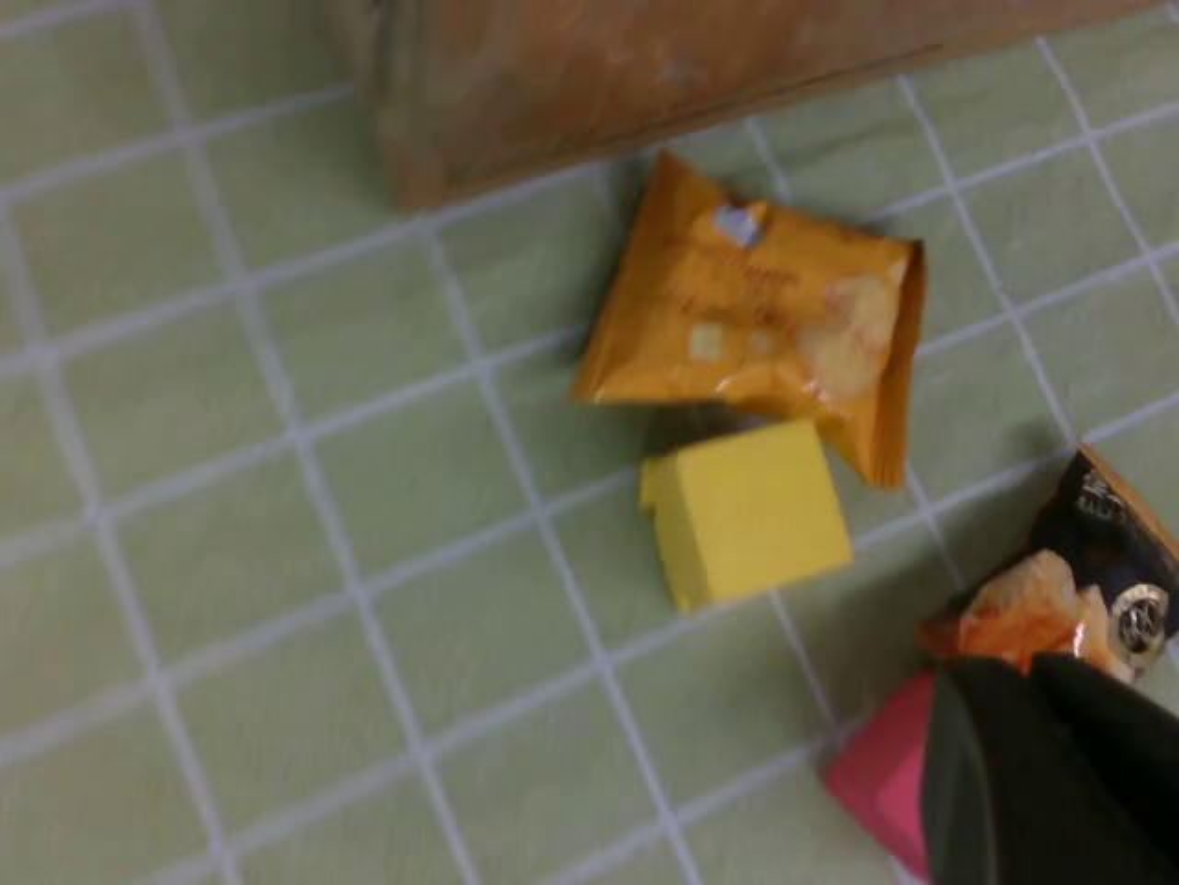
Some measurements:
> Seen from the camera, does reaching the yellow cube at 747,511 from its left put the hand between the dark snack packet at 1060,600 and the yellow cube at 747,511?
no
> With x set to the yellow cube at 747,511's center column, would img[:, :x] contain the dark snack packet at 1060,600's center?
no
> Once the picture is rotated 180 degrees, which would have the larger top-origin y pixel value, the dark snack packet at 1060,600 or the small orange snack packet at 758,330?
the small orange snack packet
